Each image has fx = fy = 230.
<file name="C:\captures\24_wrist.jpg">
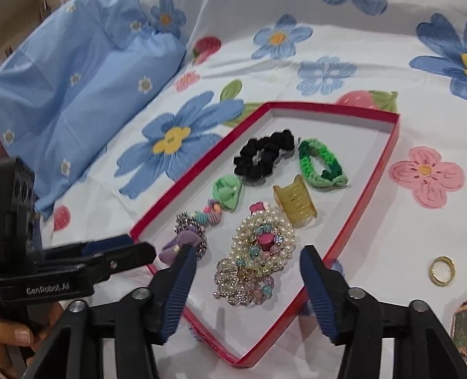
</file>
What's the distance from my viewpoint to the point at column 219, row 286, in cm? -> 19.0
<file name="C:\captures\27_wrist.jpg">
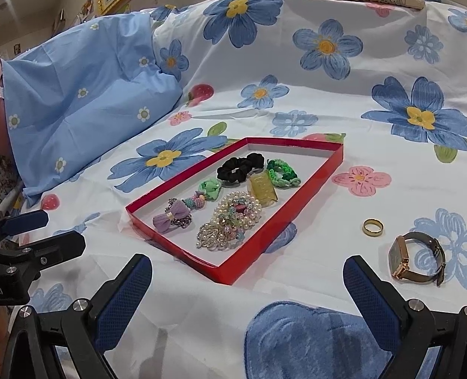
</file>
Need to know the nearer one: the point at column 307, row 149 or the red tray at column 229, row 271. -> red tray at column 229, row 271
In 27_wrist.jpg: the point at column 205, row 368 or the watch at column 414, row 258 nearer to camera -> point at column 205, row 368
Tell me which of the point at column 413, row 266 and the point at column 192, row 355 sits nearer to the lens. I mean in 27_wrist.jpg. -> point at column 192, row 355
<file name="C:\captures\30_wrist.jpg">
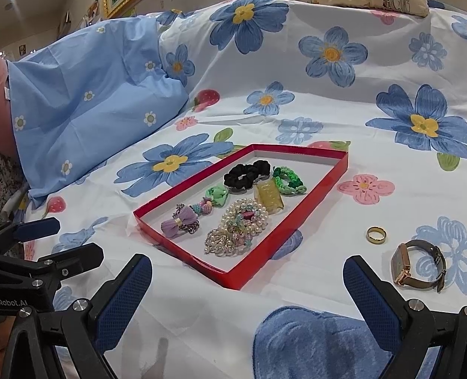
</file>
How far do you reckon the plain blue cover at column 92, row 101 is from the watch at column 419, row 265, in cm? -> 97.6
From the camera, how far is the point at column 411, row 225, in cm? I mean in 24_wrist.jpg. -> 14.9
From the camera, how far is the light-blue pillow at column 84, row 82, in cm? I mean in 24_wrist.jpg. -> 58.4
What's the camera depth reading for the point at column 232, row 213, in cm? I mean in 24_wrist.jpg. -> 25.0
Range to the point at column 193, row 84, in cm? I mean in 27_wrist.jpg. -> 74.9
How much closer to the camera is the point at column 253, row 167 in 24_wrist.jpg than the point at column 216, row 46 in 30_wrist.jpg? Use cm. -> 38.2
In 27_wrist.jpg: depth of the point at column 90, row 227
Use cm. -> 24.5
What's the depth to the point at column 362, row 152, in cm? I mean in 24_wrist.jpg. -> 22.5
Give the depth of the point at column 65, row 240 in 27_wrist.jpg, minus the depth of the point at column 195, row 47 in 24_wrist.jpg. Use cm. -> -46.7
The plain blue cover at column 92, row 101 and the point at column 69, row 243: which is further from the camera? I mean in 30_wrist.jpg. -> plain blue cover at column 92, row 101
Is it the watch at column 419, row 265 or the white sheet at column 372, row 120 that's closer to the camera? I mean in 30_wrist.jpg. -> watch
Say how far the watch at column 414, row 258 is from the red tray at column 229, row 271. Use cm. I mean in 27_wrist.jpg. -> 17.4
